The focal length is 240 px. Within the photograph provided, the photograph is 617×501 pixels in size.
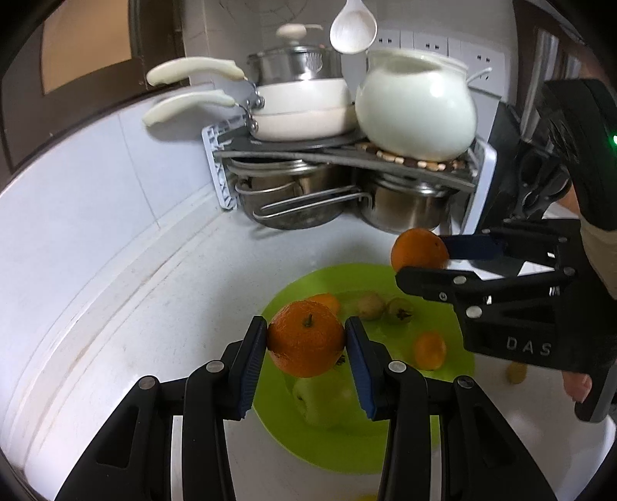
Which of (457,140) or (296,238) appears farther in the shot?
(296,238)

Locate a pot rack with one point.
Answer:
(227,169)

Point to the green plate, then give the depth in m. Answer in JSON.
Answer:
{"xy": [287, 432], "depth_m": 0.145}

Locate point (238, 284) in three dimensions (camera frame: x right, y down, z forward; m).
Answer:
(-0.090, 0.043, 0.292)

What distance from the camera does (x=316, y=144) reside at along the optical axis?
28.1 cm

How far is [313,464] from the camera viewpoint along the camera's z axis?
0.122 m

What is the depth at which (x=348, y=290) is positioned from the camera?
0.855ft

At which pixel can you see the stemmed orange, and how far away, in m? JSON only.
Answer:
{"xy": [306, 339], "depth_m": 0.102}

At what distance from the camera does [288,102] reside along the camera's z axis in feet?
0.872

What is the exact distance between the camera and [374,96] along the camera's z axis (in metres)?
0.208

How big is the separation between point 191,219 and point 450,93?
0.408 m

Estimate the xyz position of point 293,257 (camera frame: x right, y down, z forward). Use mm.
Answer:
(-20, 9, 325)

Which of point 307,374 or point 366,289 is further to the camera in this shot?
point 366,289

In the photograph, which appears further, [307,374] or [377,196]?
[377,196]

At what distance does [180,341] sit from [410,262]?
249mm

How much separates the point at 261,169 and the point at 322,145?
0.084 m

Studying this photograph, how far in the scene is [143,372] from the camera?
194mm

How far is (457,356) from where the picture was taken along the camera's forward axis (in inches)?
7.08

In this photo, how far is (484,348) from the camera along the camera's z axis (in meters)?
0.066

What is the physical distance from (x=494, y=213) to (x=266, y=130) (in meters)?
0.324
